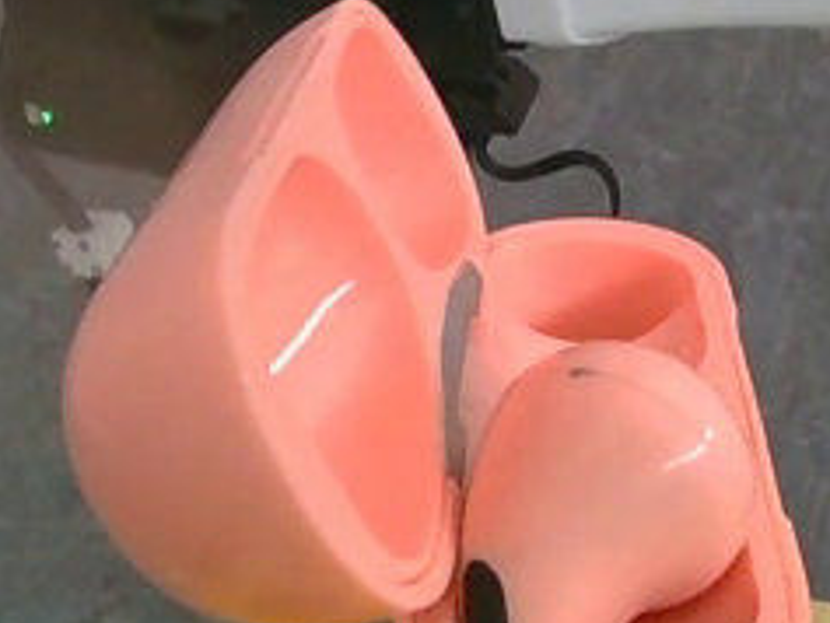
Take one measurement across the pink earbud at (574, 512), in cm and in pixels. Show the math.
Real span ≈ 1.4 cm
Endpoints: (470, 486), (735, 553)
Span in pixels = √((735 - 470)² + (553 - 486)²) = 273 px
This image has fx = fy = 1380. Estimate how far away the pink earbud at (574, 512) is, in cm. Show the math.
Distance = focal length × real span / span in pixels = 1380 × 1.4 / 273 = 7.1 cm
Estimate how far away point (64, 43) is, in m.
0.36
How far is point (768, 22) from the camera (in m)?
0.31
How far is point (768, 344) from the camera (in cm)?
62.1
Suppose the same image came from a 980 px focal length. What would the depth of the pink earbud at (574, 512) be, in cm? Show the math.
Distance = focal length × real span / span in pixels = 980 × 1.4 / 273 = 5.0 cm
